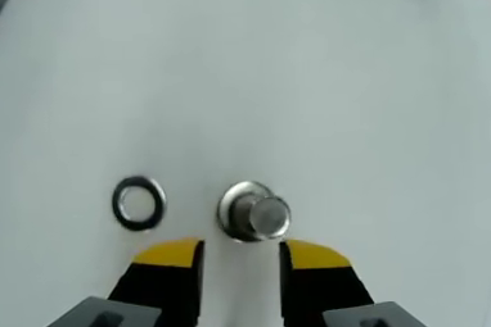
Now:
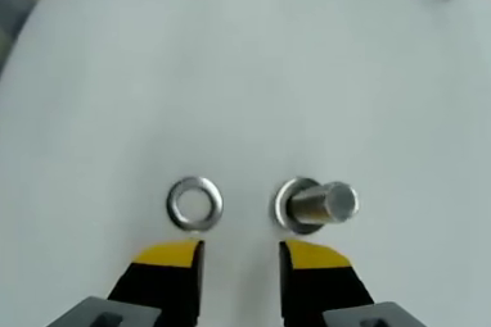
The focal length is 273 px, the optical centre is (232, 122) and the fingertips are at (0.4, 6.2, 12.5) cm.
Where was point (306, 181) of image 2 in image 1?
[258, 186]
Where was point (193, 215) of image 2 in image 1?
[137, 213]
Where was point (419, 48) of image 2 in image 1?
[404, 43]
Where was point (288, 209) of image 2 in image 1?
[231, 216]
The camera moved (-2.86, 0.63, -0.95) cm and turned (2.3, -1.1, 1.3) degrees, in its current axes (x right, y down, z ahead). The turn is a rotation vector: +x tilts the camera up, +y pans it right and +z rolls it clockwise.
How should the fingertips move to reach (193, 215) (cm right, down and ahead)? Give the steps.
In image 1: (137, 213)
Lens distortion: too large to triangulate
Depth by eye ≈ 16.3 cm
Right of the camera ≈ -2.5 cm
Down from the camera ≈ 5.8 cm
From the fingertips = (right, down, depth) - fingertips = (-2.5, 5.8, 16.3) - (0.4, 6.2, 12.5) = (-2.9, -0.4, 3.8) cm
If I closed now, would that point be between the fingertips? no
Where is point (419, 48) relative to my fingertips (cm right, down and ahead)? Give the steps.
In image 1: (404, 43)
Lens distortion: too large to triangulate
Depth by eye ≈ 22.7 cm
Right of the camera ≈ 19.3 cm
Down from the camera ≈ -7.7 cm
From the fingertips = (right, down, depth) - fingertips = (19.3, -7.7, 22.7) - (0.4, 6.2, 12.5) = (18.9, -13.9, 10.2) cm
If I closed now, would that point be between the fingertips? no
